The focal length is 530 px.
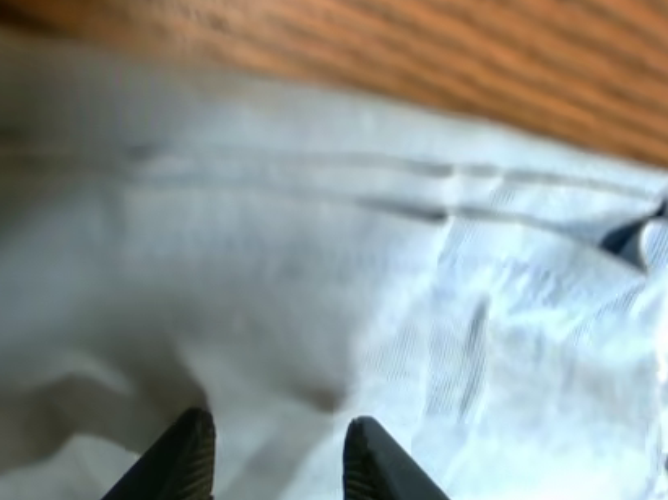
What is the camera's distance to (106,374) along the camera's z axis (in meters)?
0.089

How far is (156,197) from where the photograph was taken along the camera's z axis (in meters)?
0.082

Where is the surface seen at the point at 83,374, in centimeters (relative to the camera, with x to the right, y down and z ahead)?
(-4.3, 2.2, 8.8)

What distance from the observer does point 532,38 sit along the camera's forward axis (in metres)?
0.101

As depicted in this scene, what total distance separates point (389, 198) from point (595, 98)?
5.0 cm

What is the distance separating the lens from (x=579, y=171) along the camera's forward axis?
0.120 meters

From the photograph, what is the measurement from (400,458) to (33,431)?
2.47 inches

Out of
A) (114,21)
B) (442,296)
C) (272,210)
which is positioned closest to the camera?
(114,21)

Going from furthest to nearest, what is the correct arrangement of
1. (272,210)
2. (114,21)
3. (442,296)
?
(442,296) → (272,210) → (114,21)

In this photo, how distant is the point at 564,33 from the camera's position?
0.338ft

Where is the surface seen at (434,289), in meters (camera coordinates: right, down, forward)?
(0.021, 0.008, 0.114)

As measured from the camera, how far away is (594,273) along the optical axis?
0.438 ft

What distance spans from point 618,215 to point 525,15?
0.191ft

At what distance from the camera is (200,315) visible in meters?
0.093

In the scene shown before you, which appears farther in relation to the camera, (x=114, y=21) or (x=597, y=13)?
(x=597, y=13)

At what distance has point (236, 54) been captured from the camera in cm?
7.9

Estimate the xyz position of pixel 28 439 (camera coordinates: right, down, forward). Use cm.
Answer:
(-5.3, 3.3, 8.7)

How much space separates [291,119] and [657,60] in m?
0.082

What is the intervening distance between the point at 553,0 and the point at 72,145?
87 millimetres

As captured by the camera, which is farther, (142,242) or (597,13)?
(597,13)

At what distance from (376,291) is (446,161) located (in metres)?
0.029

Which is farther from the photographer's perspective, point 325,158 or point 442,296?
point 442,296

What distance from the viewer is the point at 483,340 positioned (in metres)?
0.127
